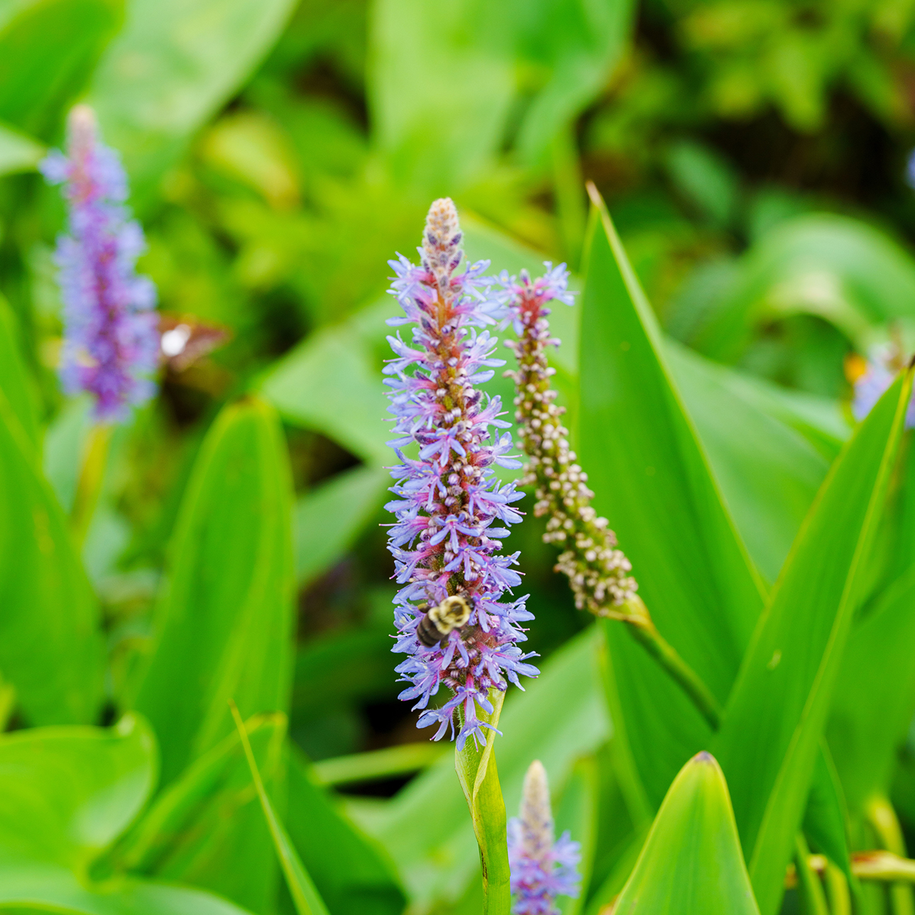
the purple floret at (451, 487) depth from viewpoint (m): 0.324
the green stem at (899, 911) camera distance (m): 0.513
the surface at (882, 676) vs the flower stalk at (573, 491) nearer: flower stalk at (573, 491)
